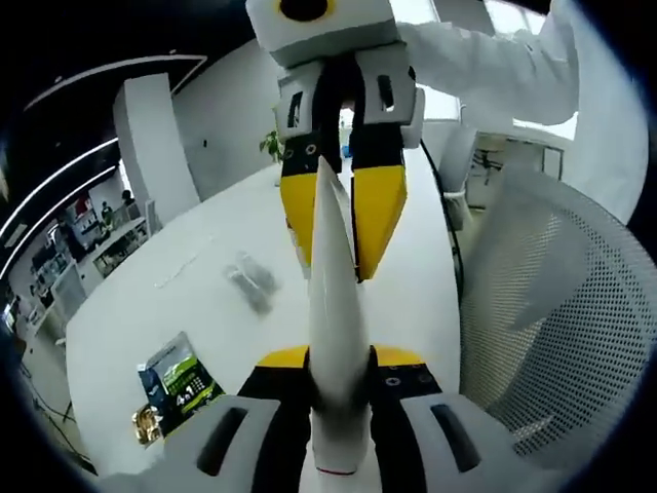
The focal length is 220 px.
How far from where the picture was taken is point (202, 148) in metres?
3.000

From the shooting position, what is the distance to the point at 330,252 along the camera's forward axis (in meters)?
0.089

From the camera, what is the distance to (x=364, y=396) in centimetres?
8.1

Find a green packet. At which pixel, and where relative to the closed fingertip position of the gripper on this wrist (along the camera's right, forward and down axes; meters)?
[177,378], offset (-0.206, 0.069, 0.125)

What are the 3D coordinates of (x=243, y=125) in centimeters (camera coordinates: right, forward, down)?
(-129.3, 260.2, -174.2)

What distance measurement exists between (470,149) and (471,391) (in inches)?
43.26

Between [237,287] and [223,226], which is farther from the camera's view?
[223,226]

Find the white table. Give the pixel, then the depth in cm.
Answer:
(164, 298), 35.7 cm

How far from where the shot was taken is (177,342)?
0.821 ft

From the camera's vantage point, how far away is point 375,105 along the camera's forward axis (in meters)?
0.084

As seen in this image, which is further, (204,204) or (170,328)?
(204,204)

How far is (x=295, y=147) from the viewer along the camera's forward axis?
10.0cm

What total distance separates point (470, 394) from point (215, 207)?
3.454 feet

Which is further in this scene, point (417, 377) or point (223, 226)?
point (223, 226)

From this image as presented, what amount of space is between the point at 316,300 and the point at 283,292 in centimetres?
24.8

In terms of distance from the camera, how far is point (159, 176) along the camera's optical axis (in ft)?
6.861

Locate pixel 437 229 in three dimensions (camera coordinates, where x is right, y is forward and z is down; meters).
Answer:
(0.198, 0.381, -0.033)

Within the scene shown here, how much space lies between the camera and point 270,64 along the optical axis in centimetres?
200.4

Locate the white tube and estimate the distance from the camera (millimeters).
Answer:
(337, 339), 82 millimeters

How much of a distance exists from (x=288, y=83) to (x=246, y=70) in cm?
332.2
